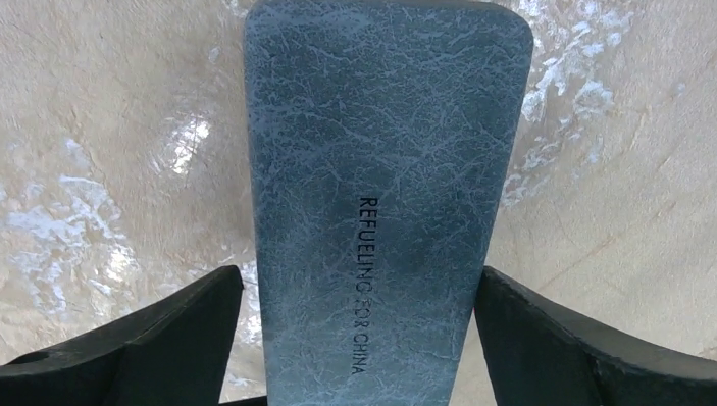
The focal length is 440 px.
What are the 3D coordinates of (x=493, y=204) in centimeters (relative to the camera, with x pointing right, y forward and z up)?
(3.6, 11.7, -0.1)

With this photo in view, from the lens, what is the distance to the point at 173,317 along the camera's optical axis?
0.314 ft

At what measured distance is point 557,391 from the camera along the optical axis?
0.283 feet

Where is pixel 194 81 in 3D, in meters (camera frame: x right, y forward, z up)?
(-0.049, 0.133, 0.036)

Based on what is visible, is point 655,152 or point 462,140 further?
point 655,152

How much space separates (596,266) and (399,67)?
12.7cm

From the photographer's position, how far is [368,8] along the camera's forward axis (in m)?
0.094

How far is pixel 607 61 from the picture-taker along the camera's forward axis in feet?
0.447

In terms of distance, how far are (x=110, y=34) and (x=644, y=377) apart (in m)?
0.147

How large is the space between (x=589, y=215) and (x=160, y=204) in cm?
15.3

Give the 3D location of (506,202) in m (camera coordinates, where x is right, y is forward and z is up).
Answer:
(0.053, 0.158, 0.000)

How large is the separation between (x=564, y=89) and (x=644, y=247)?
7.7cm

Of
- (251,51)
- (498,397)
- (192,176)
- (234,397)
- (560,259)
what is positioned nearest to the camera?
(251,51)

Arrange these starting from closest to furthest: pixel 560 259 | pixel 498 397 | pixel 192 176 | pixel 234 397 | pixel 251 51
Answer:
pixel 251 51 < pixel 498 397 < pixel 192 176 < pixel 560 259 < pixel 234 397

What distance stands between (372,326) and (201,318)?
0.051 m

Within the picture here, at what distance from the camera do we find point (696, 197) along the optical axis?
0.161 m

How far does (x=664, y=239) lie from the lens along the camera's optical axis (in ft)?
0.556

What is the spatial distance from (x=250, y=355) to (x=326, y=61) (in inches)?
5.43

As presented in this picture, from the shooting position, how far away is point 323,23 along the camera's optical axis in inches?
3.69

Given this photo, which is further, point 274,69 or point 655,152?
point 655,152

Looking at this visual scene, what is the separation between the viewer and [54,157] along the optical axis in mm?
142

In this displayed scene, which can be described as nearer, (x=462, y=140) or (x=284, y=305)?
(x=462, y=140)

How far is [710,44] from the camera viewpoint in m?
0.135
